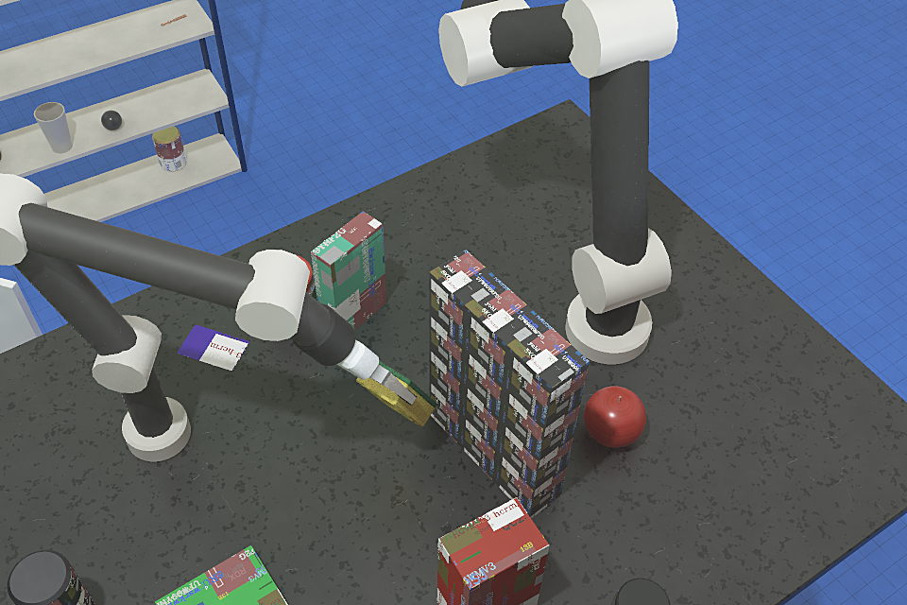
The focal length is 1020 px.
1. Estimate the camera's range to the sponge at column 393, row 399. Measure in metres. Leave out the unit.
1.17
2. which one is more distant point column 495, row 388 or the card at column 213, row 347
card at column 213, row 347
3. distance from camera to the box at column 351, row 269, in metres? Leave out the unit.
1.36
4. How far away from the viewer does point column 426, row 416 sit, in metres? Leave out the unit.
1.24
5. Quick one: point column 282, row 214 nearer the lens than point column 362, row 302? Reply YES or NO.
NO
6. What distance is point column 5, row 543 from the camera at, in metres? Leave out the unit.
1.24
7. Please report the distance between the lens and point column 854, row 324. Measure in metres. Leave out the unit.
2.54
